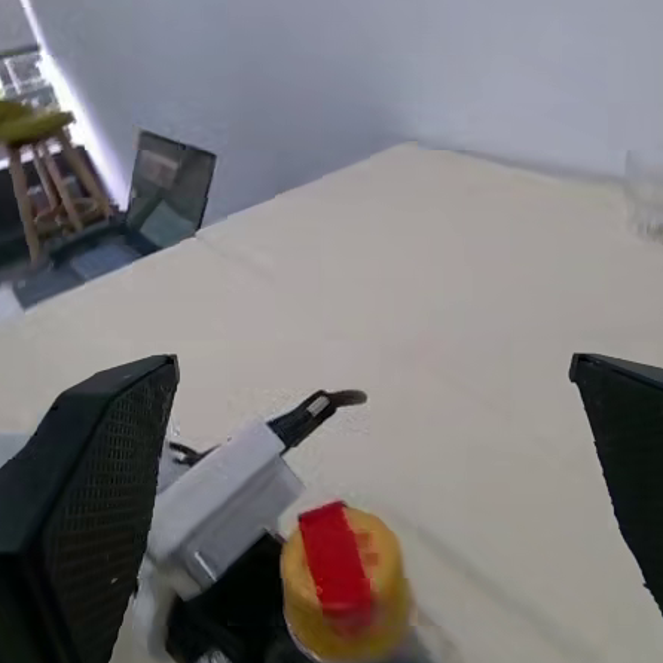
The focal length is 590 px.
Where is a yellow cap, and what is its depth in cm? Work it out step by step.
Position in the image: (330, 620)
Edge pixels: (284, 589), (404, 578)
Apparent size = sqrt((404 - 284)^2 + (589 - 578)^2) = 121 px
Physical size: about 3.6 cm
Depth = focal length * physical size / apparent size = 590 * 3.6 / 121 = 17.6 cm
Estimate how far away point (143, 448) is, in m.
0.085
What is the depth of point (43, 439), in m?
0.068
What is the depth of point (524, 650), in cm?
28.3
